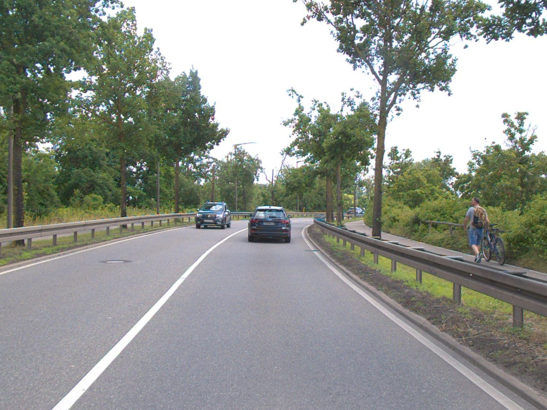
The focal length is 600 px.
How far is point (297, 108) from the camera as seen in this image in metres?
42.5

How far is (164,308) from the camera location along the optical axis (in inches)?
348

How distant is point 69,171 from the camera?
5810 centimetres

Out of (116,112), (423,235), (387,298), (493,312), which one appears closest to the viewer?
(493,312)

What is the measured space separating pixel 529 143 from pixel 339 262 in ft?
37.6

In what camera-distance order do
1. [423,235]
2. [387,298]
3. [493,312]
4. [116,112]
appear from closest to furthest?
[493,312] < [387,298] < [423,235] < [116,112]

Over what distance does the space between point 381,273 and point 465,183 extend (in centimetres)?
2652

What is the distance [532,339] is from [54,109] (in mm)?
15400

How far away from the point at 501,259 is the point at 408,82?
18.5 ft

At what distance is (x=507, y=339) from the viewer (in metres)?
6.23

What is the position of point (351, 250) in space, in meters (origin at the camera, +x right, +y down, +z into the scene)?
(2.53, 1.41, 19.39)

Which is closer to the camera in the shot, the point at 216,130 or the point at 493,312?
the point at 493,312

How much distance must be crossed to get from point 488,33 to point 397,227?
23.4 metres

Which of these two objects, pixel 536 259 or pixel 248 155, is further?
pixel 248 155

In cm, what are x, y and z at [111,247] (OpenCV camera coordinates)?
(-549, 137, 2017)

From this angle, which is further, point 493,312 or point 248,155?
point 248,155

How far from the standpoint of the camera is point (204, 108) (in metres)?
41.2

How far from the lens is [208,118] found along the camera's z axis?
42.2m

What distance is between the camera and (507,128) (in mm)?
23071

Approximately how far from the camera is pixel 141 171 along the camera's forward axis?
225 ft

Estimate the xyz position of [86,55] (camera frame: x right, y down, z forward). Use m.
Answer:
(-5.30, -4.06, 16.91)

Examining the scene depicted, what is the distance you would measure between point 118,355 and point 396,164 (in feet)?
157

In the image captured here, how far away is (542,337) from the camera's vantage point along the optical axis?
644 centimetres
